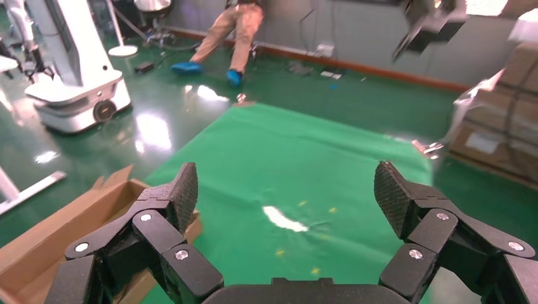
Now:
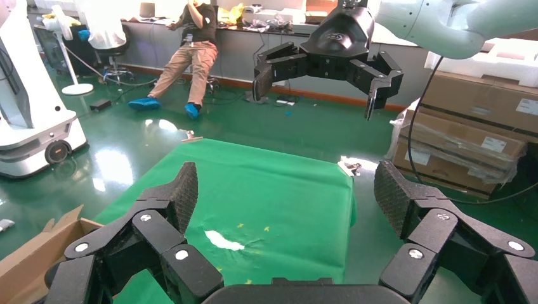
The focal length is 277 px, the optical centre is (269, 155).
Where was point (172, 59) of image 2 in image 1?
[215, 23]
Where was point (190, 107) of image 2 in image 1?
[232, 75]
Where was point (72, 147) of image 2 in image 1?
[117, 108]
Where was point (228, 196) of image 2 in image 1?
[286, 169]
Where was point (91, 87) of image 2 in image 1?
[135, 49]
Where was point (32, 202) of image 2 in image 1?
[81, 158]
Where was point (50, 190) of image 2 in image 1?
[97, 148]
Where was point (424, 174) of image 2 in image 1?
[487, 164]
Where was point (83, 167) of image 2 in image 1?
[126, 128]
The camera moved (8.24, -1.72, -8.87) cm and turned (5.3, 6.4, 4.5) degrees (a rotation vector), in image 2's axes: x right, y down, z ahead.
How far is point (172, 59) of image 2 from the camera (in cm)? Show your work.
In image 1: (215, 23)
Lens distortion: small
Corrected for the turn = (215, 23) rotated by (-5.3, -6.4, -4.5) degrees = (176, 56)
Disparity in x = 176 − 172 = 4 px, too small to triangulate
Depth ≈ 299.9 cm
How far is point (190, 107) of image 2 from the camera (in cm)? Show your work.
In image 1: (232, 75)
Lens distortion: small
Corrected for the turn = (232, 75) rotated by (-5.3, -6.4, -4.5) degrees = (196, 105)
Disparity in x = 196 − 190 = 6 px, too small to triangulate
Depth ≈ 271.5 cm
